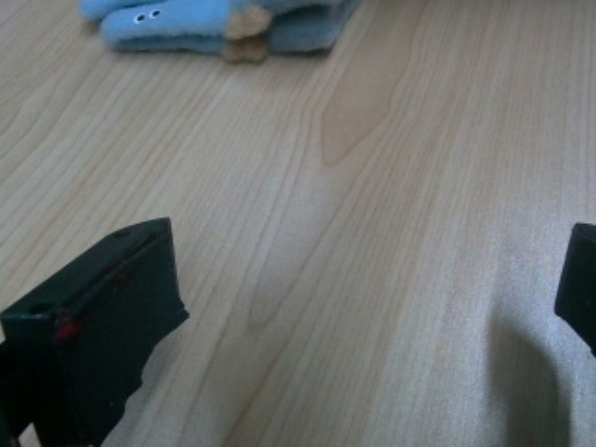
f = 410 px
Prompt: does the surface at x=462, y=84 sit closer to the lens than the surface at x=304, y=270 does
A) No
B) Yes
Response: A

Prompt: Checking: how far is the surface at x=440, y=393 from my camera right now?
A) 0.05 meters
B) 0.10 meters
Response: B

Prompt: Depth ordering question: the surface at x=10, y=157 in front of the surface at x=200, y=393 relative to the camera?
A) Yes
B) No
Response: B

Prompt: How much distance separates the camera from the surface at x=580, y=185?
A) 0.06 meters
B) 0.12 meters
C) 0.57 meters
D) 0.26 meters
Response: B

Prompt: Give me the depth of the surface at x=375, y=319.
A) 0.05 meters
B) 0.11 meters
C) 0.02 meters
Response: B

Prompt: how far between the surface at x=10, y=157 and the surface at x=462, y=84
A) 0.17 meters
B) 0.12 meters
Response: A

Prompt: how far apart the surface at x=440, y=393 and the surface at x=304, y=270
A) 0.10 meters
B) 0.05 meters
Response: B

